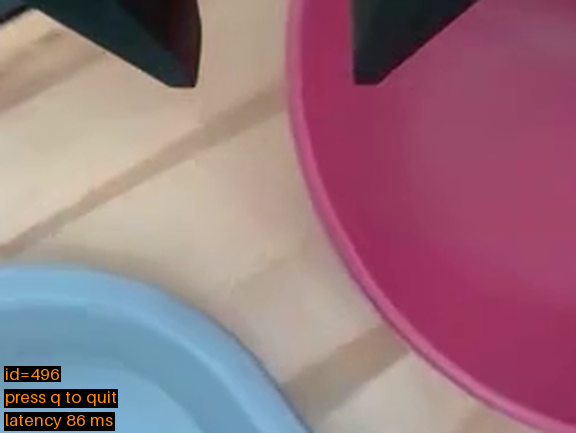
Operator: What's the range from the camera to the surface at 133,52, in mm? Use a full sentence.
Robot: The surface at 133,52 sits 93 millimetres from the camera.
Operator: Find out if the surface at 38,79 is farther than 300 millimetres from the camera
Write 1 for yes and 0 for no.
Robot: 0
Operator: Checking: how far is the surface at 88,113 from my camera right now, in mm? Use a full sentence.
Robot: The range from the camera to the surface at 88,113 is 214 millimetres.
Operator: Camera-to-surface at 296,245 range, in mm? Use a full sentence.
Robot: The surface at 296,245 sits 215 millimetres from the camera.
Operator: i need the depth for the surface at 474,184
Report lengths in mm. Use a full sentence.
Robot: Measured from the camera, the surface at 474,184 is 225 millimetres away.
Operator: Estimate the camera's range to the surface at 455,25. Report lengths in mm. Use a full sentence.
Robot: The surface at 455,25 lies at roughly 235 millimetres from the camera.
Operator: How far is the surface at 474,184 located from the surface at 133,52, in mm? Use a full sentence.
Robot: A string stretched from the surface at 474,184 to the surface at 133,52 would measure 154 millimetres.
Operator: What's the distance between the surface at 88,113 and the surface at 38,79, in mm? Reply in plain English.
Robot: Straight-line distance, the surface at 88,113 to the surface at 38,79: 17 millimetres.
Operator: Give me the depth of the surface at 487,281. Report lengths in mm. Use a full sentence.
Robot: The surface at 487,281 appears at a camera distance of 216 millimetres.
